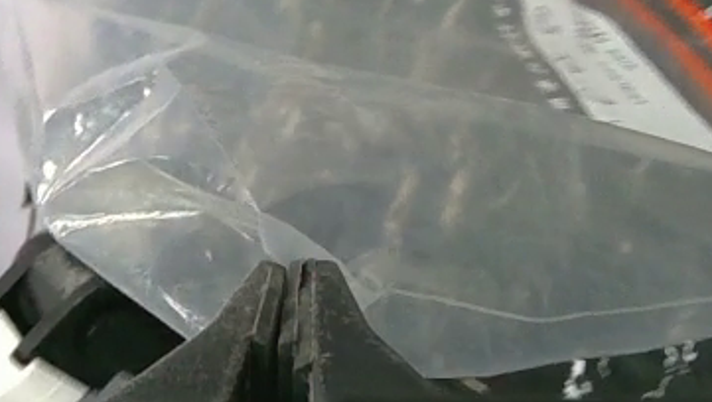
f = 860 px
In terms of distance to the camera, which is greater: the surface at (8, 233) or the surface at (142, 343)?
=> surface at (8, 233)
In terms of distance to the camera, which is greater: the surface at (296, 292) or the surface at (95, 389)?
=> surface at (95, 389)
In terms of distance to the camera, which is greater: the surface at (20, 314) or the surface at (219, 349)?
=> surface at (20, 314)
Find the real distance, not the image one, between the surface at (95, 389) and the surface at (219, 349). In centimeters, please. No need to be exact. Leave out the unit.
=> 41
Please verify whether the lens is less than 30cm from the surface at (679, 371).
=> nope
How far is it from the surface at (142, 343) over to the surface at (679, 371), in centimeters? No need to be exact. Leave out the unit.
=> 28
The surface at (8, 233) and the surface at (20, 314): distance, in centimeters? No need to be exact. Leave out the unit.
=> 34
